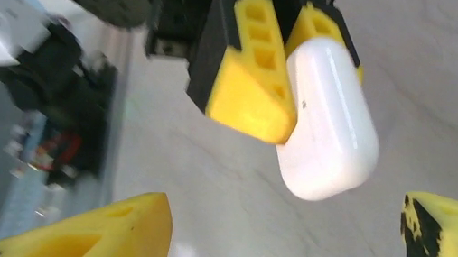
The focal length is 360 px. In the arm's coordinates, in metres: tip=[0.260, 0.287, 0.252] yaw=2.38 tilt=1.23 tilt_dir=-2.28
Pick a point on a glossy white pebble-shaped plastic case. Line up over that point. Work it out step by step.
Glossy white pebble-shaped plastic case: pixel (327, 158)
Going straight down, the gripper lands: below the picture
Offset right in the picture: about 0.011 m
Offset up in the picture: about 0.024 m
Picture right, in the arm's axes = (cos(yaw), sin(yaw)) = (cos(2.38), sin(2.38)) = (-0.724, 0.690)
Picture up, in the arm's axes = (-sin(yaw), cos(yaw)) = (-0.690, -0.724)
Move = offset right * picture right + offset up * picture up = 0.011 * (-0.724, 0.690) + 0.024 * (-0.690, -0.724) = (-0.025, -0.010) m
Target = tip + move = (0.260, 0.287) + (-0.025, -0.010) = (0.235, 0.277) m
Distance to move = sqrt((-0.025)^2 + (-0.010)^2) = 0.027 m
Lined up before moving (within 0.02 m)? 0.027 >= 0.02, so no
